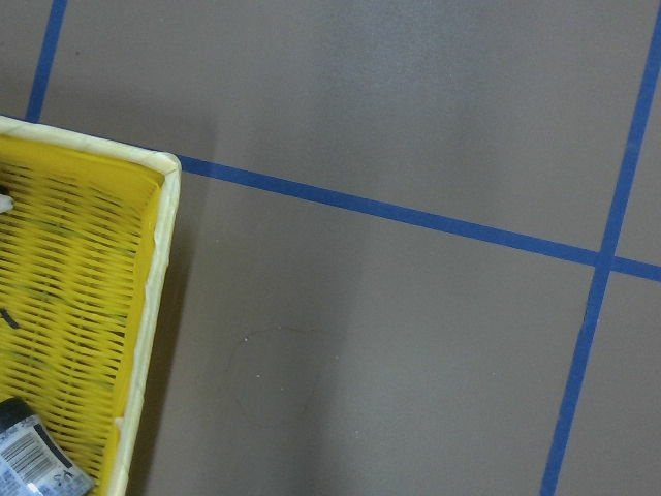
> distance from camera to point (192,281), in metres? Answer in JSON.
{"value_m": 0.327}
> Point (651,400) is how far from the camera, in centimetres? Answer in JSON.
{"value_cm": 32.4}
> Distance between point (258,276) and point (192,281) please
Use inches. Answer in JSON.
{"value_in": 1.8}
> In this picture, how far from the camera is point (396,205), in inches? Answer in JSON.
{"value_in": 12.8}
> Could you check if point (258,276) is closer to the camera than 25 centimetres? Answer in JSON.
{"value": false}
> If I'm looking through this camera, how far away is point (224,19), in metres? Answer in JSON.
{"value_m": 0.326}
